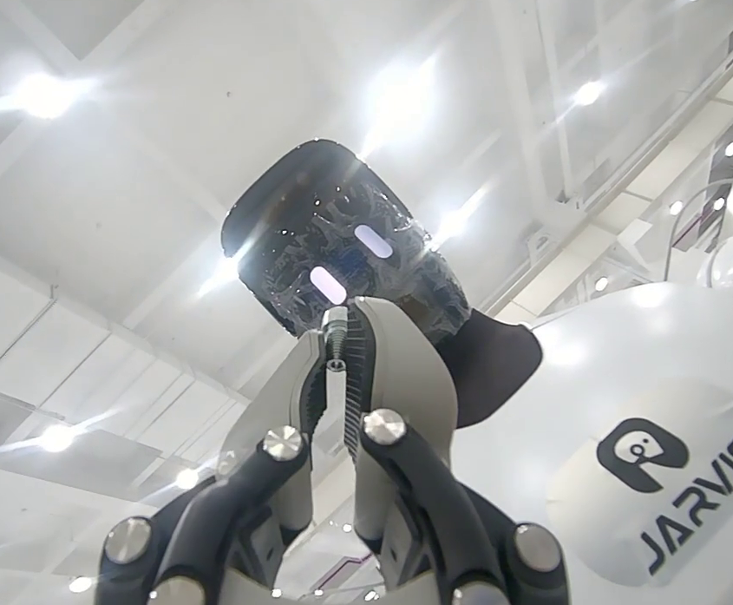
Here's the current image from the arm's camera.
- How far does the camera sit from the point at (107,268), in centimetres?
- around 357.3 cm
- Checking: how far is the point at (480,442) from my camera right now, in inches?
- around 10.0 in
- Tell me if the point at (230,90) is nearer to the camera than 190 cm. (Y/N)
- N
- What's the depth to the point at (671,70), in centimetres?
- around 457.2 cm
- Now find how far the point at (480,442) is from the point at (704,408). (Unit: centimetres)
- around 10.8 cm
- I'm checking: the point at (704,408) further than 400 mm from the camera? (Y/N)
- N
